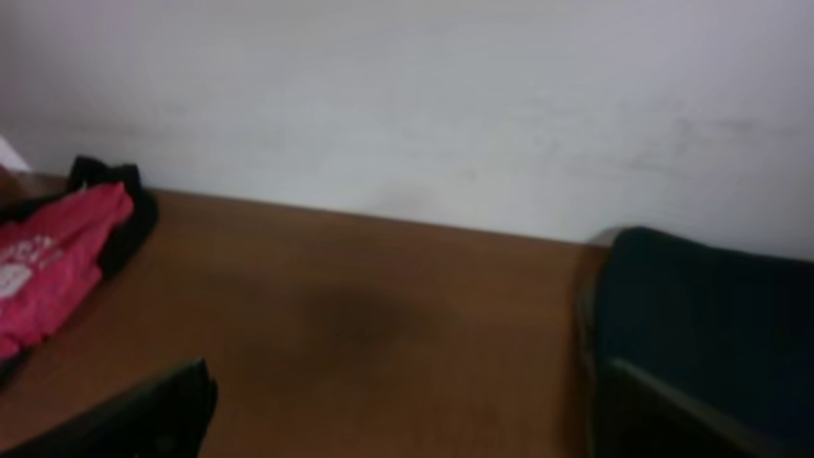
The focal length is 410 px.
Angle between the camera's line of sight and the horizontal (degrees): 43
